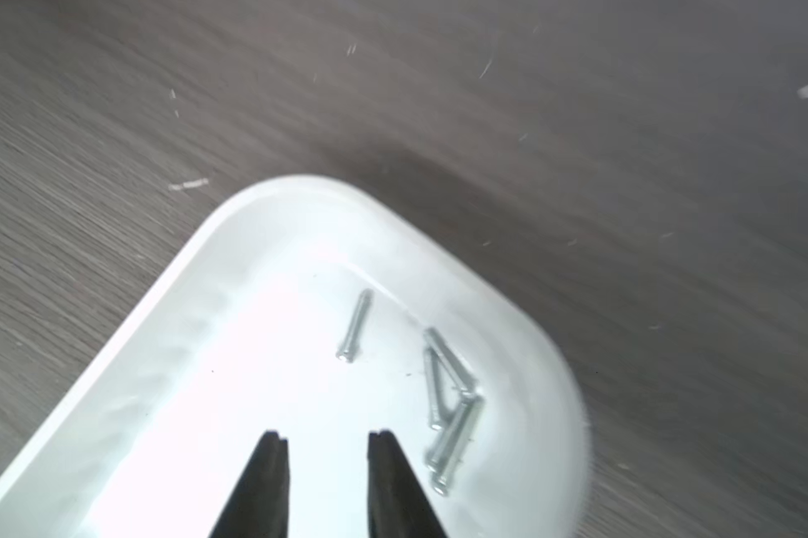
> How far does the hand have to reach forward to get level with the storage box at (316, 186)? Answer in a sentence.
To be level with the storage box at (316, 186), the gripper must still advance 8.1cm.
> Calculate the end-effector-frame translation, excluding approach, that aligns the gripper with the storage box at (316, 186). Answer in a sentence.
The planar move that aligns the end effector with the storage box at (316, 186) is 1.2cm left and 2.5cm up.
